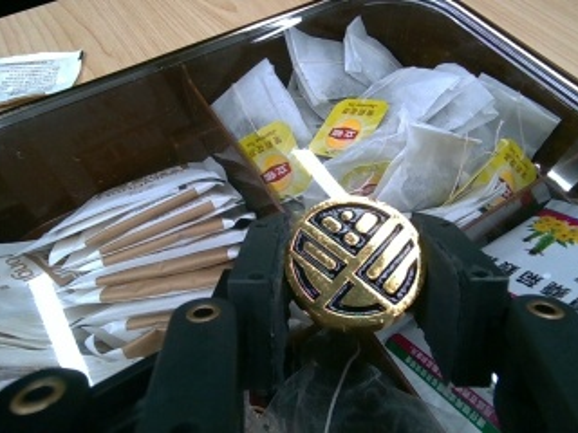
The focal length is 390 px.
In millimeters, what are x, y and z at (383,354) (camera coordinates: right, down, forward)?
(26, 37, 105)

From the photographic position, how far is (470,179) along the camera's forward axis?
0.142 metres

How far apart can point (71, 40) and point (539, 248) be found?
1.022ft

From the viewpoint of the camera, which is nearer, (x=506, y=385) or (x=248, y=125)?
(x=506, y=385)

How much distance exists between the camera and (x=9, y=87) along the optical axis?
0.824 ft

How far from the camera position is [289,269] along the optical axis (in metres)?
0.084

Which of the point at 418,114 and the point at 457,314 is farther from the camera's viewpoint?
the point at 418,114

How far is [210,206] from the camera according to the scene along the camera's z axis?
5.94 inches

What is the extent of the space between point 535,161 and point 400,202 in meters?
0.076

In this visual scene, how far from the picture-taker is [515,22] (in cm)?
27.2

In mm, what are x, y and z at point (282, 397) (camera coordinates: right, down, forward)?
(-1, 47, 101)

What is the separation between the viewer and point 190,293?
0.406 feet

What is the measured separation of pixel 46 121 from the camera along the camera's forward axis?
157mm

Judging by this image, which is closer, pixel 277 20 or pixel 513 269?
pixel 513 269

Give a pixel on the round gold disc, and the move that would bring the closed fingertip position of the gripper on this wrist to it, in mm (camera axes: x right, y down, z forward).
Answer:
[354, 262], offset (-3, 3, -30)

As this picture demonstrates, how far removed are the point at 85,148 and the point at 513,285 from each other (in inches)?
6.93

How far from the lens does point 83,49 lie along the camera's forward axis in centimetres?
27.4

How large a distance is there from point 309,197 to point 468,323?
3.37 inches
